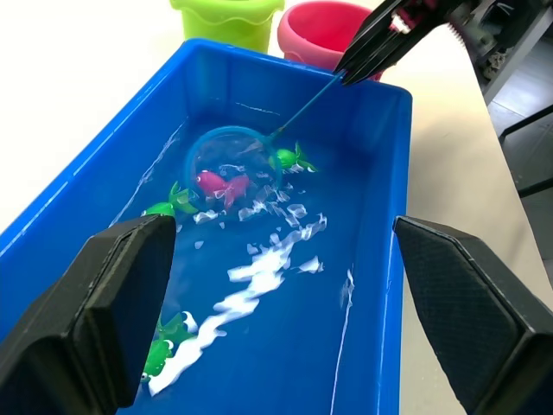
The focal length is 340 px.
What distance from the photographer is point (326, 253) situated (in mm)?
230

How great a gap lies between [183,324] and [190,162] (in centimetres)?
11.2

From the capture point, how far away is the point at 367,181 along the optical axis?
273 millimetres

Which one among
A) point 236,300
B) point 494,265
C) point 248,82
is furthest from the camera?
point 248,82

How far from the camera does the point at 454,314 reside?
0.070 metres

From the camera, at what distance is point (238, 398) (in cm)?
17.5

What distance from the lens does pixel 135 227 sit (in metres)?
0.075

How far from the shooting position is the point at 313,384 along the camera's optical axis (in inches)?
7.18

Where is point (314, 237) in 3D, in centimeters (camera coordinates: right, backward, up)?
(2.5, -23.7, -2.0)

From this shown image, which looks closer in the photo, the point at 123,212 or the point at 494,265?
the point at 494,265

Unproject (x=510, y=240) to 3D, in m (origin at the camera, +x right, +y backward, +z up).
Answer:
(0.205, -0.297, -0.028)

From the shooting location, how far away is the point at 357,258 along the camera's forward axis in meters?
0.225

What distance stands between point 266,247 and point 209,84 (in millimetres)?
153

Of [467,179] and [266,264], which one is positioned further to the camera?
[467,179]

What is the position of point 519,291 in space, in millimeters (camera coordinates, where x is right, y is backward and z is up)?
(44, -61, -15)

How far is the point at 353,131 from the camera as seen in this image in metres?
0.286

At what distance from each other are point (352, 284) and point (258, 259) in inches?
2.43

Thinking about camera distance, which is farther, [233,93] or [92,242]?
[233,93]

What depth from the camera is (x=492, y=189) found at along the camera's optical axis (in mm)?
333

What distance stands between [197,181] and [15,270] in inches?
4.57

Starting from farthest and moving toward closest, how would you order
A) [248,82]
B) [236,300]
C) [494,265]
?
[248,82], [236,300], [494,265]

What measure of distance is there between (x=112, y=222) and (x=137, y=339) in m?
0.172

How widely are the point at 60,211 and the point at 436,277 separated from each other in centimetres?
17.7
